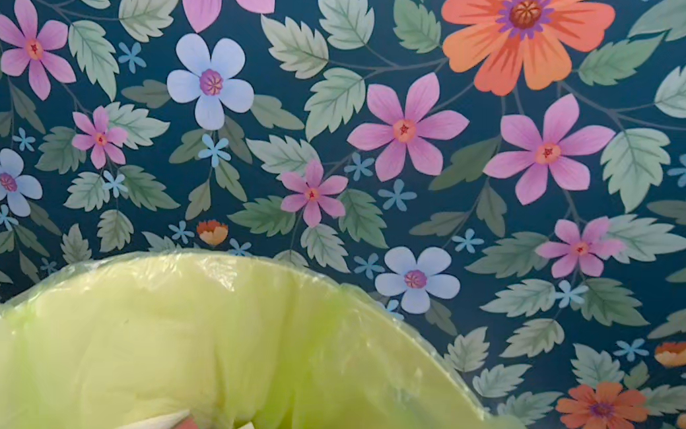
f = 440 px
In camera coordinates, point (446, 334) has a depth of 55 cm.
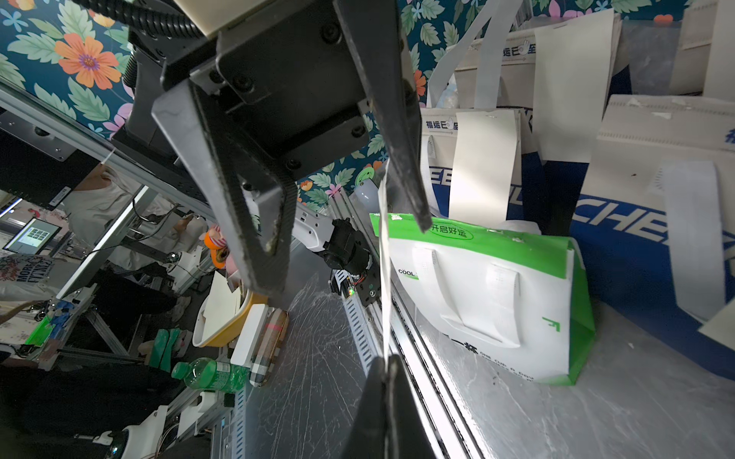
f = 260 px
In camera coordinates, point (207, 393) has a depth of 71 cm.
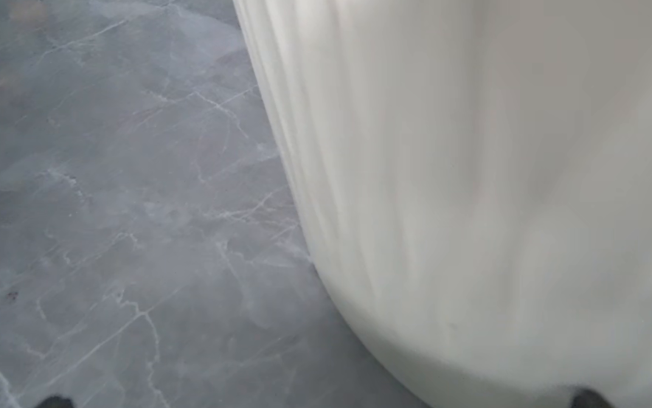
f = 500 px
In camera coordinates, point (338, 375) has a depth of 18 cm.
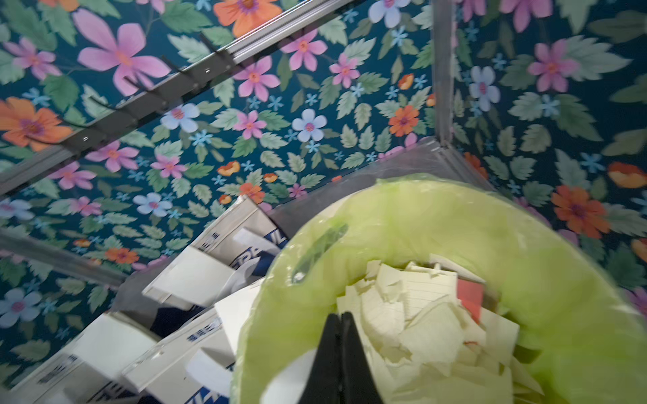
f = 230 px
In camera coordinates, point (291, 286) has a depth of 23 cm.
